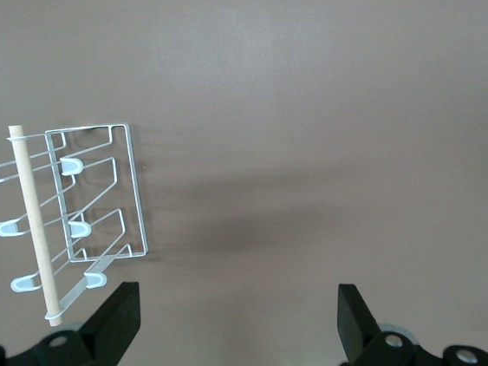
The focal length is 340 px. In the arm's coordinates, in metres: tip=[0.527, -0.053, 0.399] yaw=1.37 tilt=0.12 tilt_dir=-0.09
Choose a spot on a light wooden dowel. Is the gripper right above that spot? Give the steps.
Light wooden dowel: pixel (19, 144)
Spot straight below the gripper: (252, 149)
Error right in the image ≈ -0.260 m
Error up in the image ≈ 0.043 m
Image right, in the arm's axes = (cos(yaw), sin(yaw)) = (cos(1.37), sin(1.37)) = (0.199, 0.980)
Image up, in the arm's axes = (-sin(yaw), cos(yaw)) = (-0.980, 0.199)
Move = error right · image right + error up · image up = -0.260 · (0.199, 0.980) + 0.043 · (-0.980, 0.199) = (-0.094, -0.246) m
New position = tip + move = (0.527, -0.053) + (-0.094, -0.246) = (0.433, -0.299) m
Length of the move = √((-0.094)² + (-0.246)²) = 0.263 m
Lined up (within 0.02 m)? 0.263 ≥ 0.02, so no
